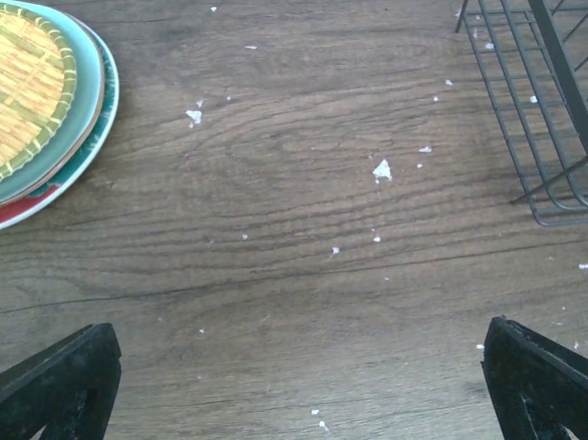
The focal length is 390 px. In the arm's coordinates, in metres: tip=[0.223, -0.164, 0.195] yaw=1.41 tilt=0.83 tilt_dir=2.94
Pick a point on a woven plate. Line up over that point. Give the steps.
Woven plate: at (24, 58)
Spot straight below the gripper: (291, 359)
Gap right in the image: about -0.210 m
Gap up in the image: about 0.220 m
Image right, in the arm's axes = (cos(yaw), sin(yaw)) = (cos(1.41), sin(1.41)) = (0.160, 0.987)
Image up, in the arm's axes = (-sin(yaw), cos(yaw)) = (-0.987, 0.160)
Move = gap right * image right + gap up * image up = -0.210 * (0.160, 0.987) + 0.220 * (-0.987, 0.160) = (-0.251, -0.172) m
Target = tip + move = (0.223, -0.164) + (-0.251, -0.172) = (-0.028, -0.336) m
Distance to move = sqrt((-0.251)^2 + (-0.172)^2) = 0.304 m
Lined up to begin with (within 0.02 m)? 0.304 >= 0.02, so no
